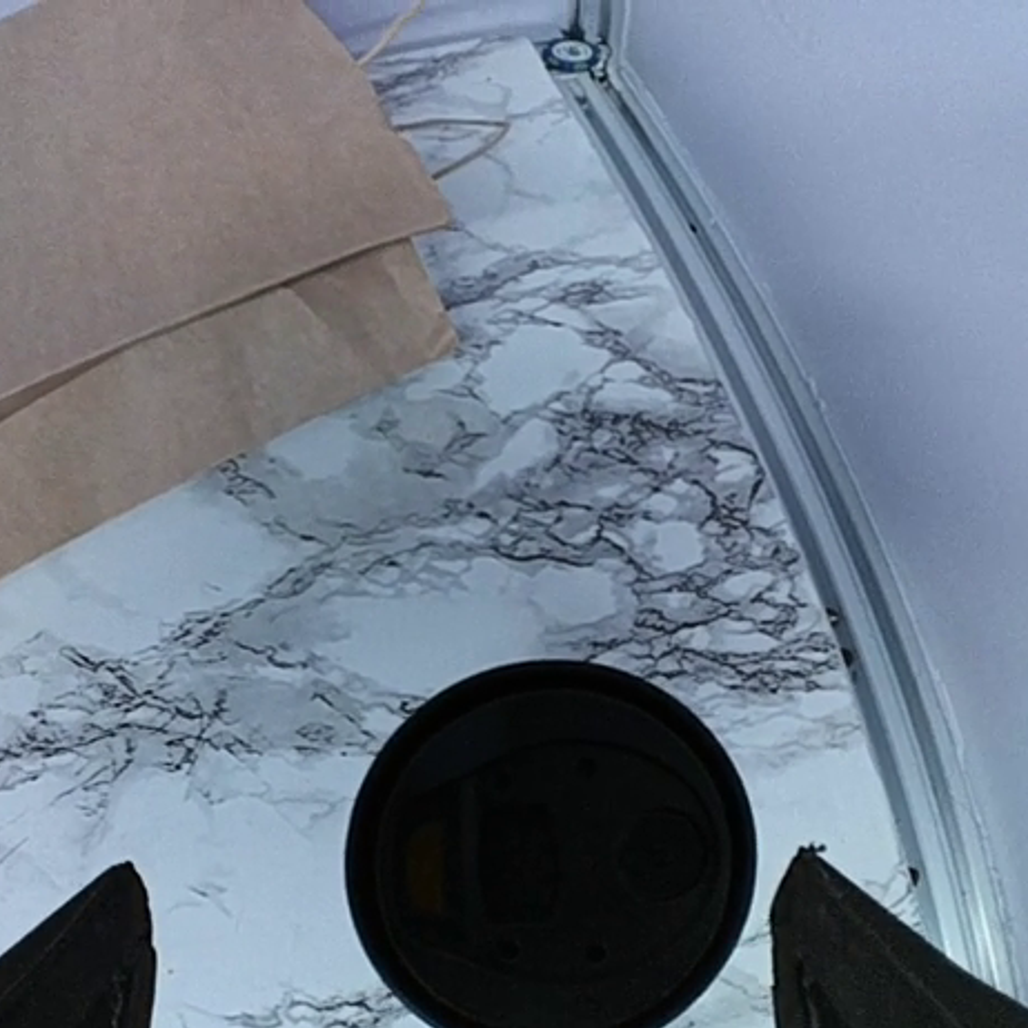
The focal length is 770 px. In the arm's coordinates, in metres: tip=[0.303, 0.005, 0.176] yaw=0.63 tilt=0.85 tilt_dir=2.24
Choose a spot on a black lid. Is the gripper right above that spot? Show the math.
Black lid: at (550, 846)
Going straight down, the gripper lands at: (473, 891)
Error right in the image ≈ 0.015 m
Error up in the image ≈ 0.009 m
Image right, in the arm's axes = (cos(yaw), sin(yaw)) = (cos(0.63), sin(0.63)) = (0.808, 0.589)
Image up, in the arm's axes = (-sin(yaw), cos(yaw)) = (-0.589, 0.808)
Move = error right * image right + error up * image up = 0.015 * (0.808, 0.589) + 0.009 * (-0.589, 0.808) = (0.007, 0.016) m
Goal = tip + move = (0.303, 0.005) + (0.007, 0.016) = (0.310, 0.021) m
Distance to move = sqrt(0.007^2 + 0.016^2) = 0.017 m
Lined up (within 0.02 m)? 0.017 < 0.02, so yes
